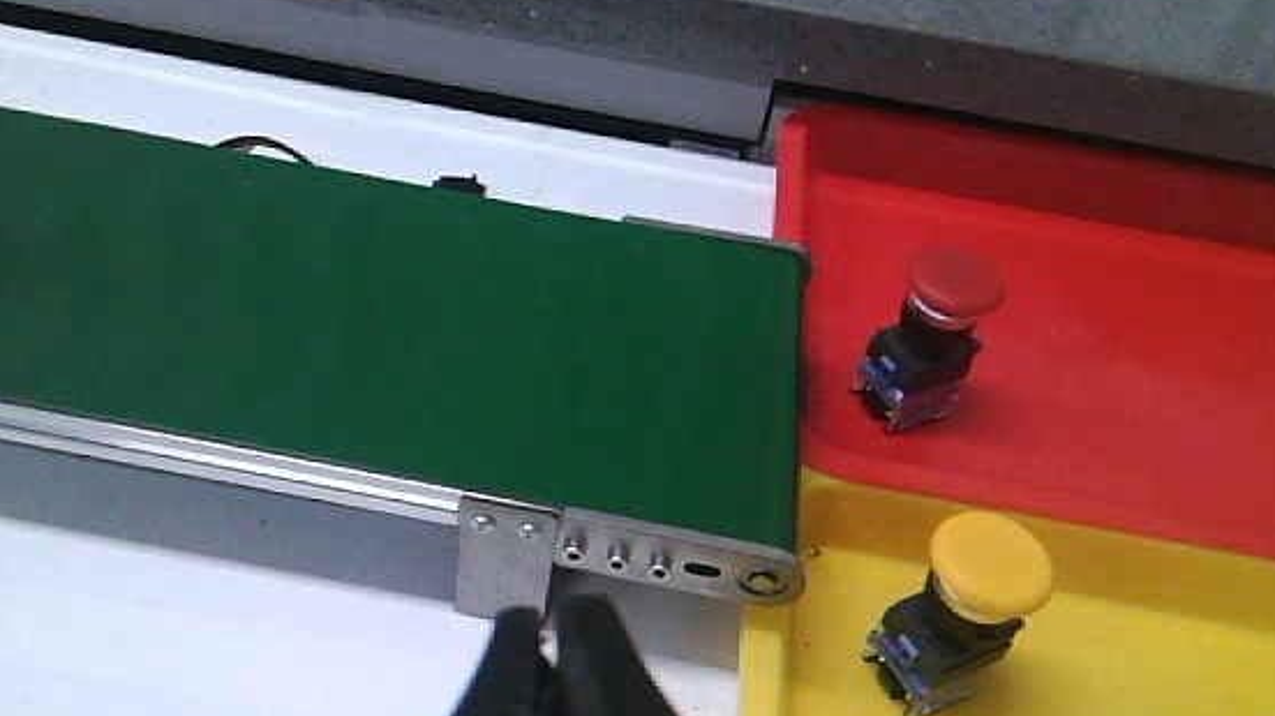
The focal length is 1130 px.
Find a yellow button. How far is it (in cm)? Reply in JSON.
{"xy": [992, 564], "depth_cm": 35.5}
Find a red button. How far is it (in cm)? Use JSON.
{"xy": [955, 280], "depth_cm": 44.5}
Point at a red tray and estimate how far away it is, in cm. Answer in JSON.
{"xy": [1123, 403], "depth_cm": 51.4}
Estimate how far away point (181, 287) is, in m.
0.420
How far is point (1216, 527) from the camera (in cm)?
43.1
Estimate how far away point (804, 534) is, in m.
0.447
